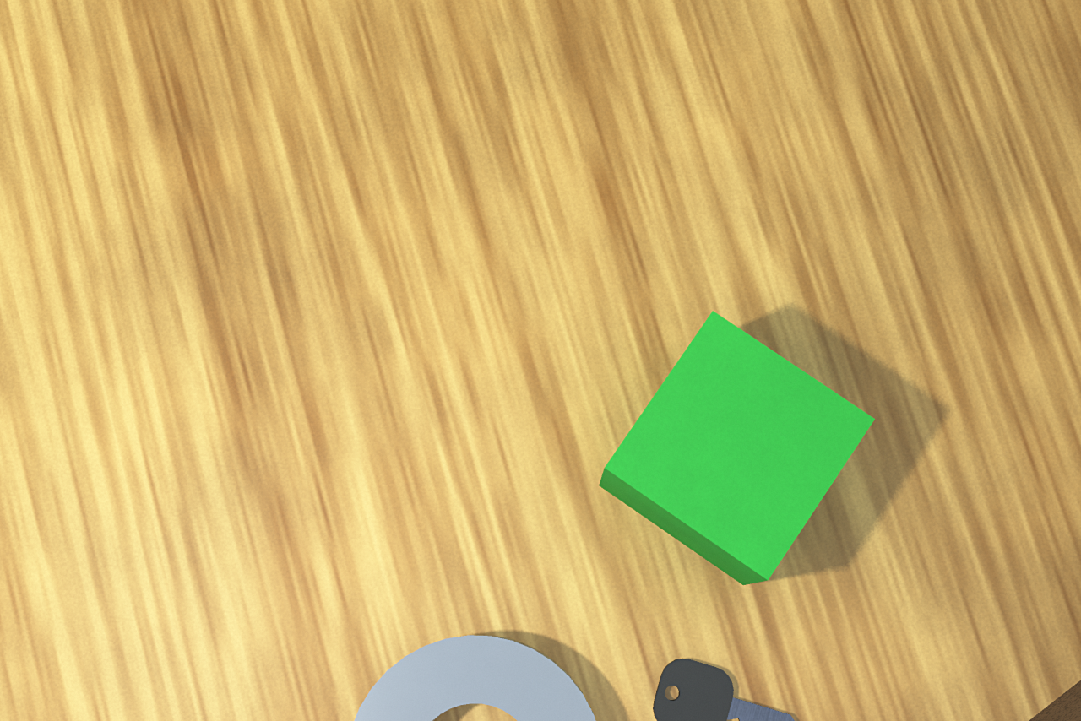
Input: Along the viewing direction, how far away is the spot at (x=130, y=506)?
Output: 40.8 centimetres
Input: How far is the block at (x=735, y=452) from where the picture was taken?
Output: 36.0 centimetres
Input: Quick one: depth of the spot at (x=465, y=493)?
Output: 40.7 centimetres
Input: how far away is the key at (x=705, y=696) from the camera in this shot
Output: 39.4 centimetres
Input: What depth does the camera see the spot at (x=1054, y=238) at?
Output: 41.8 centimetres
